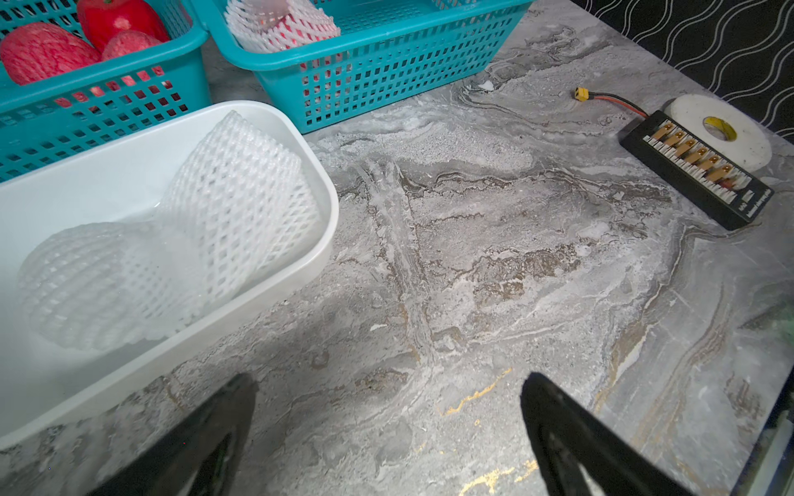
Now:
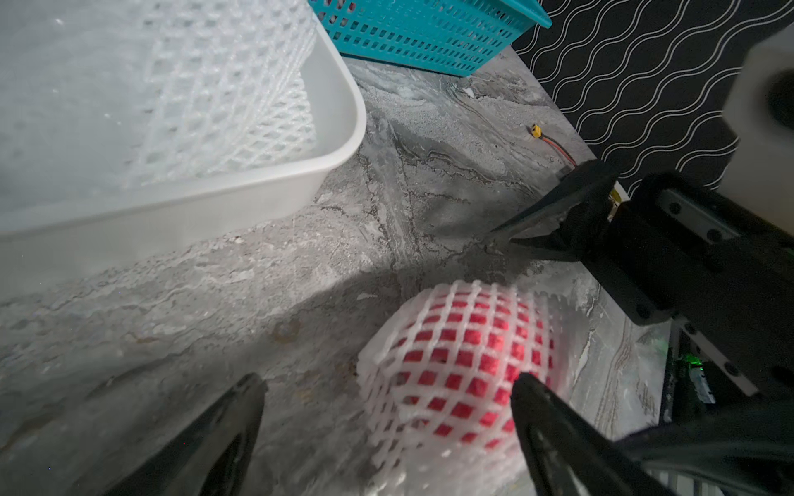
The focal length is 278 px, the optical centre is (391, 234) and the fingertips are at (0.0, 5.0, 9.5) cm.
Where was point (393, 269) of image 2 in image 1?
[400, 300]
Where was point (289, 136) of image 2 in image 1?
[302, 225]
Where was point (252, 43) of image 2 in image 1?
[255, 194]
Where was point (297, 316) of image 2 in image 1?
[327, 349]
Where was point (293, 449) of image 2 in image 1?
[329, 438]
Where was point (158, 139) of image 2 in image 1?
[220, 272]
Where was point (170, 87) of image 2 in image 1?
[218, 244]
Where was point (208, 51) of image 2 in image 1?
[231, 214]
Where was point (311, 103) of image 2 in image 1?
[312, 196]
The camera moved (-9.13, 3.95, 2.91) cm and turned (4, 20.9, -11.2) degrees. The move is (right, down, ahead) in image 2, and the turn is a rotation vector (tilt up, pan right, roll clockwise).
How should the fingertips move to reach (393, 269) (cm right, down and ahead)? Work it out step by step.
In image 1: (400, 300)
Lens distortion: small
Corrected for the turn = (400, 300) rotated by (-4, -20.9, 11.2) degrees = (278, 316)
Parallax in x = 278 − 393 = -115 px
Pixels from centre = 278 − 391 = -113 px
Depth = (focal length × move right − pixels from centre × move ahead) / parallax = (278 × (-9.13) − (-113) × 2.91) / (-115) = (-2538.14 − (-328.83)) / (-115) = -2209.31 / (-115) = 19.2 cm
Right of the camera ≈ 0.1 cm
Down from the camera ≈ 2.2 cm
Offset = (right, down, depth) − fingertips = (0.1, 2.2, 19.2) − (0.0, 5.0, 9.5) = (0.1, -2.8, 9.7) cm
Between the fingers? no
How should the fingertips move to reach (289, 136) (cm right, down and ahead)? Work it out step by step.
In image 1: (302, 225)
Lens distortion: small
Corrected for the turn = (302, 225) rotated by (-4, -20.9, 11.2) degrees = (172, 212)
Parallax in x = 172 − 289 = -117 px
Pixels from centre = 172 − 391 = -219 px
Depth = (focal length × move right − pixels from centre × move ahead) / parallax = (278 × (-9.13) − (-219) × 2.91) / (-117) = (-2538.14 − (-637.29)) / (-117) = -1900.85 / (-117) = 16.2 cm
Right of the camera ≈ -5.9 cm
Down from the camera ≈ -5.4 cm
Offset = (right, down, depth) − fingertips = (-5.9, -5.4, 16.2) − (0.0, 5.0, 9.5) = (-5.9, -10.4, 6.7) cm
Between the fingers? no
